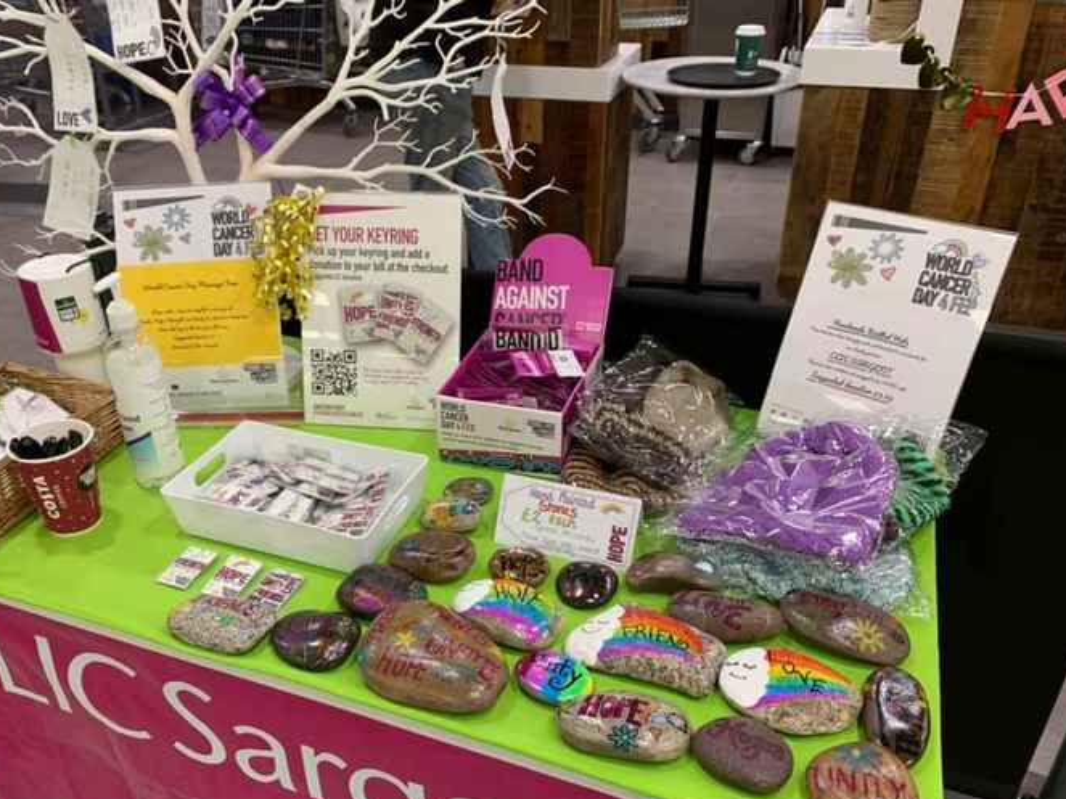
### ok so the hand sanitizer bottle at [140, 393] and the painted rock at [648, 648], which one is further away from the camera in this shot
the hand sanitizer bottle

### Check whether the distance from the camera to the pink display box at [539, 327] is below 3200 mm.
yes

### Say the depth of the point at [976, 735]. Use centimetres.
approx. 157.8 cm

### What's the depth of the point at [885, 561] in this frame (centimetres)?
approx. 116.1 cm

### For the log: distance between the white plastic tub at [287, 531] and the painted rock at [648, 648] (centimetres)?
approx. 36.2 cm

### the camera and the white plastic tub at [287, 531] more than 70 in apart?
no

